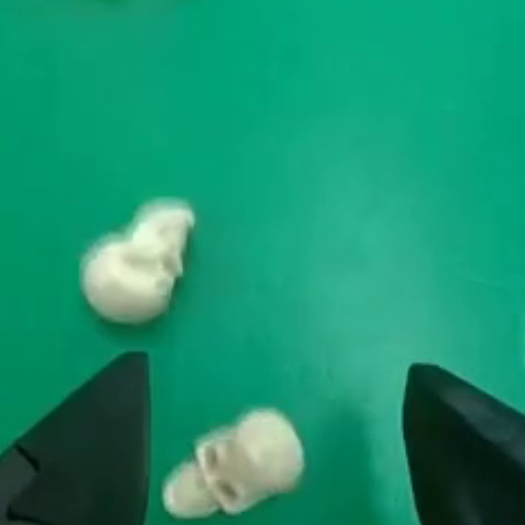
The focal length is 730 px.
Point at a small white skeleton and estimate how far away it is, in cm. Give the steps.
Location: (131, 267)
Edges: (109, 318), (161, 200)
Size in pixels = sqrt((161 - 109)**2 + (318 - 200)**2) = 129 px
Physical size ~ 2.5 cm
Depth = focal length * physical size / size in pixels = 730 * 2.5 / 129 = 14.1 cm
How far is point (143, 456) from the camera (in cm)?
9.4
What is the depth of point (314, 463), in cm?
13.4
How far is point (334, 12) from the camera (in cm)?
16.2
